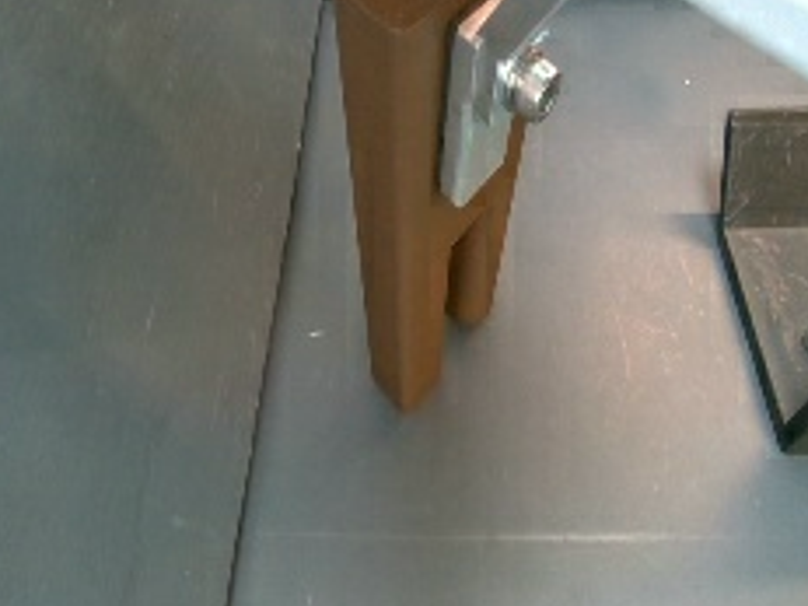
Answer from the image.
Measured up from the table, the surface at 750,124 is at three centimetres.
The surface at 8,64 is ten centimetres above the table.
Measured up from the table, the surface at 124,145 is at seven centimetres.
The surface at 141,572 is three centimetres above the table.
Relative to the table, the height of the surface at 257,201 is two centimetres.
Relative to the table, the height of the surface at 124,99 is seven centimetres.
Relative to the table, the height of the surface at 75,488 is five centimetres.
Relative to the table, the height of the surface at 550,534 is zero centimetres.
